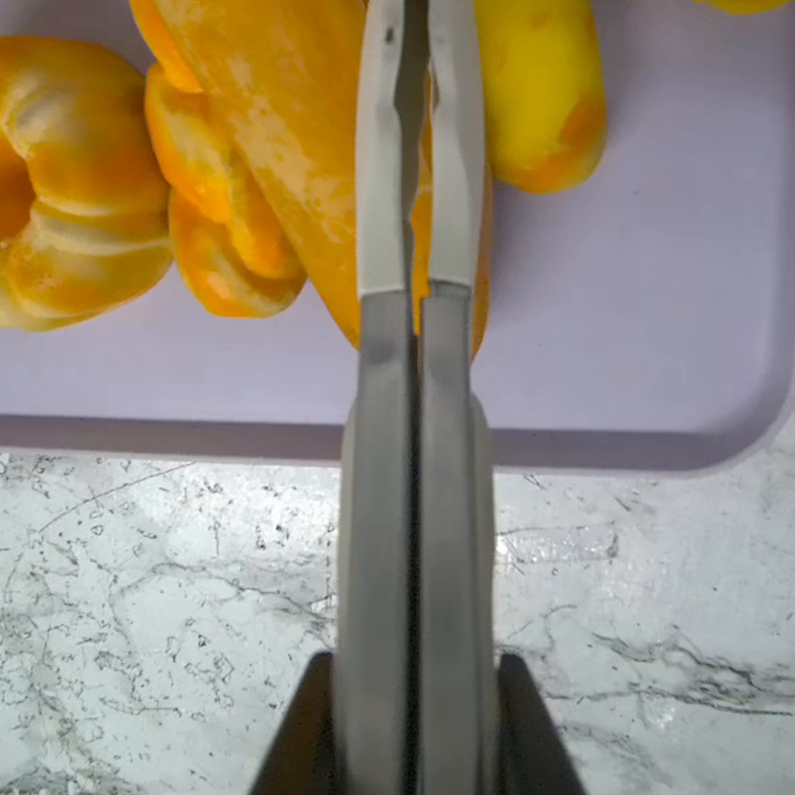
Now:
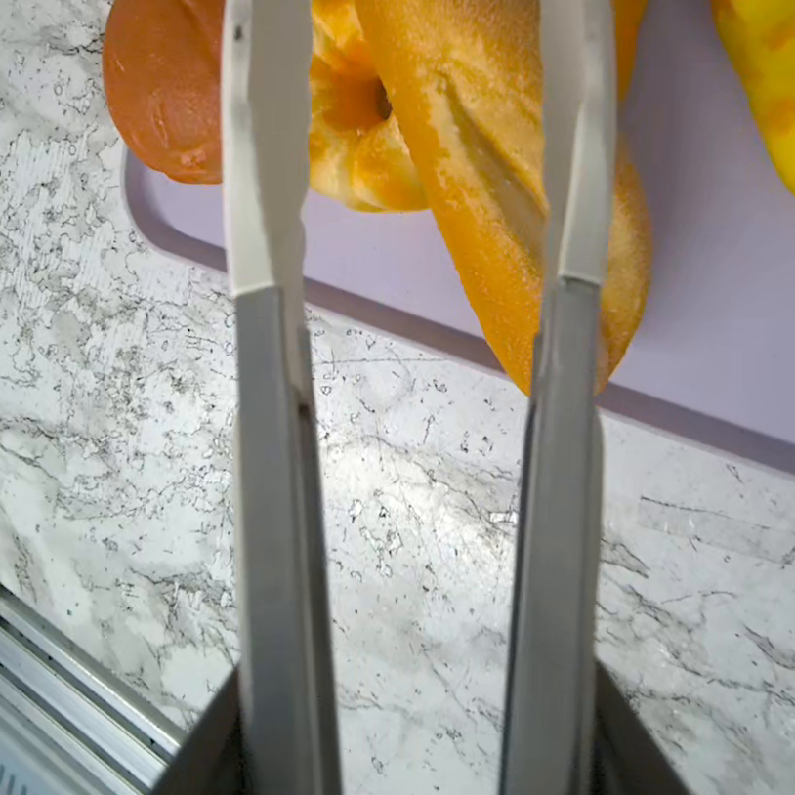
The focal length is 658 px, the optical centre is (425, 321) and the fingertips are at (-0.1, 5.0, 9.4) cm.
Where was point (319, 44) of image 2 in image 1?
out of view
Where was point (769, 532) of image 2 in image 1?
[585, 531]
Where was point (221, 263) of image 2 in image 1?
out of view
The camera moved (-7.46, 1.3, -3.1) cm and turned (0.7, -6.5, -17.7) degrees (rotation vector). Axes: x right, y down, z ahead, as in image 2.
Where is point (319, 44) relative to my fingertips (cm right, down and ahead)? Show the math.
Match in image 1: out of view, so can't triangulate
Depth by eye: about 24.5 cm
Right of the camera: about -3.9 cm
Down from the camera: about -9.7 cm
Offset = (right, down, depth) - fingertips = (-3.9, -9.7, 24.5) - (-0.1, 5.0, 9.4) = (-3.8, -14.7, 15.1) cm
If I closed now, would that point be between the fingertips? no
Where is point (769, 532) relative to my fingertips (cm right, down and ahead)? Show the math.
Match in image 1: (585, 531)
Lens distortion: small
Corrected for the turn = (585, 531) rotated by (-0.7, 6.5, 17.7) degrees = (590, 598)
Parallax in x = 590 - 769 = -179 px
Pixels from centre = 590 - 425 = 165 px
Depth = (focal length * move right - pixels from centre * move ahead) / parallax = (658 * (-7.46) - 165 * (-3.1)) / (-179) = (-4908.68 - (-511.5)) / (-179) = -4397.18 / (-179) = 24.6 cm
Right of the camera: about 12.9 cm
Down from the camera: about 7.4 cm
Offset = (right, down, depth) - fingertips = (12.9, 7.4, 24.6) - (-0.1, 5.0, 9.4) = (13.0, 2.4, 15.2) cm
If I closed now, would that point be between the fingertips? no
